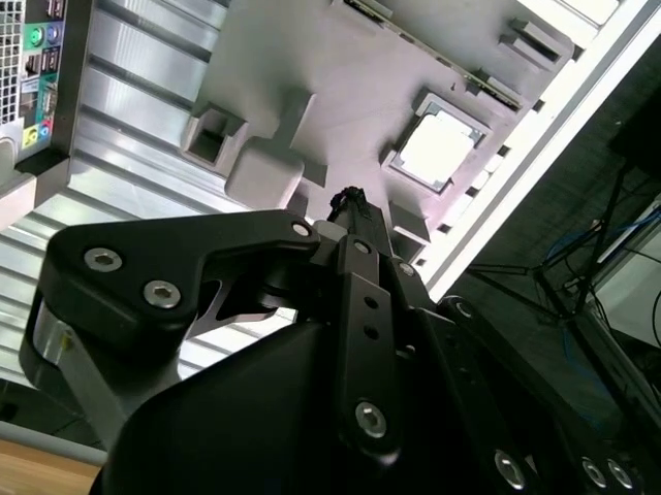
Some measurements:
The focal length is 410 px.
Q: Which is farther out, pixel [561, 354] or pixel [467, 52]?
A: Pixel [561, 354]
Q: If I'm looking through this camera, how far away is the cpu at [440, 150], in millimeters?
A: Approx. 299 millimetres
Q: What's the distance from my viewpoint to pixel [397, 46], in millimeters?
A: Approx. 279 millimetres
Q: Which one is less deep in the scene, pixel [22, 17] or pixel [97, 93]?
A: Pixel [22, 17]
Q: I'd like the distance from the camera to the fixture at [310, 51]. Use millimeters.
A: Approx. 282 millimetres
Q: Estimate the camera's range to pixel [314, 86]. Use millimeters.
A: Approx. 294 millimetres
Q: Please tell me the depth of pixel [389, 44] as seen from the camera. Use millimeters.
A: Approx. 278 millimetres
